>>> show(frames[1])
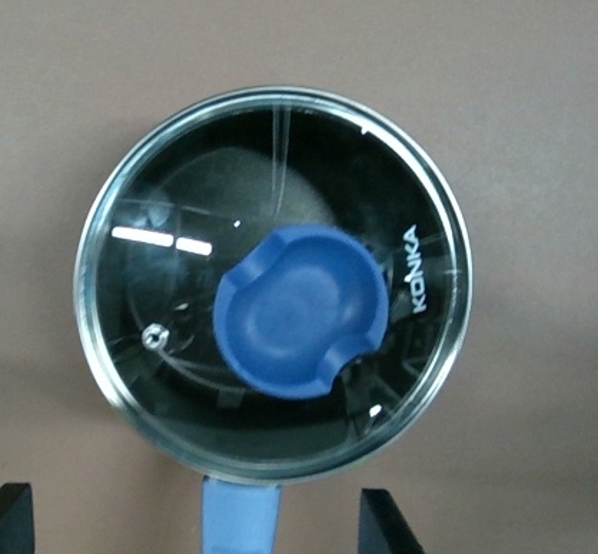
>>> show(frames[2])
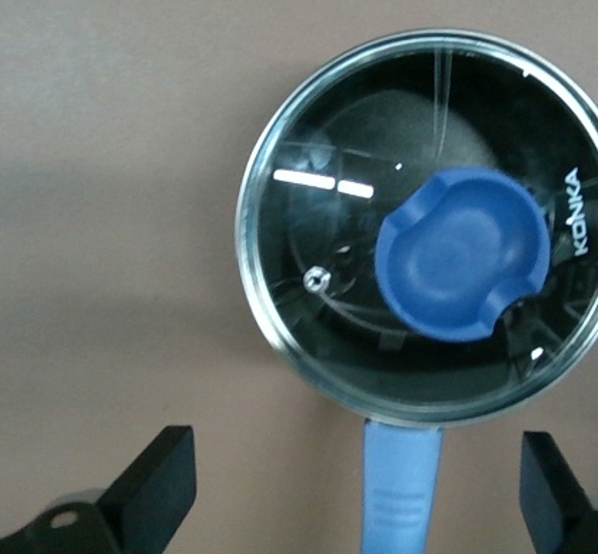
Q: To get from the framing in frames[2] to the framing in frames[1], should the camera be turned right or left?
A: Right
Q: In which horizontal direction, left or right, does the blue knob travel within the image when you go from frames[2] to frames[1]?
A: Left
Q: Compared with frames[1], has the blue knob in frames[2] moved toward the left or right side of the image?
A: Right
